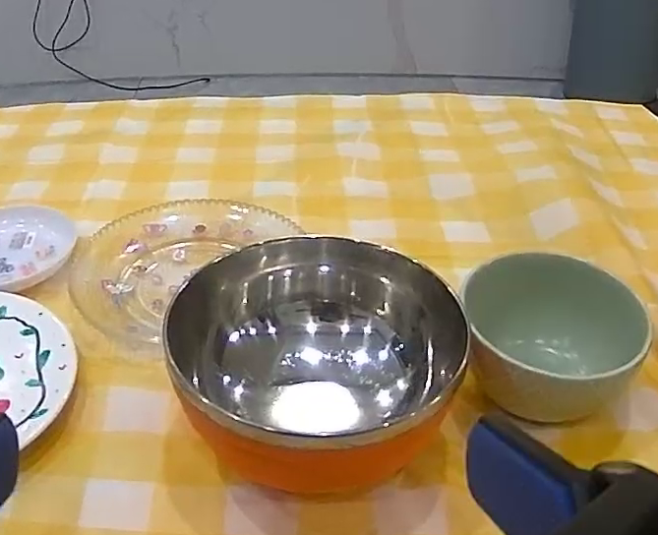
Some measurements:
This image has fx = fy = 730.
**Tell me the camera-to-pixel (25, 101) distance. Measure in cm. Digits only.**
175.3

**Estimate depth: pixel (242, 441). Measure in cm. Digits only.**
27.5

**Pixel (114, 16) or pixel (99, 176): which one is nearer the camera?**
pixel (99, 176)

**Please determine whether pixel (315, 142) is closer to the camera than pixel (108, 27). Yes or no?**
Yes.

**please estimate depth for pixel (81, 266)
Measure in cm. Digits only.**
45.6

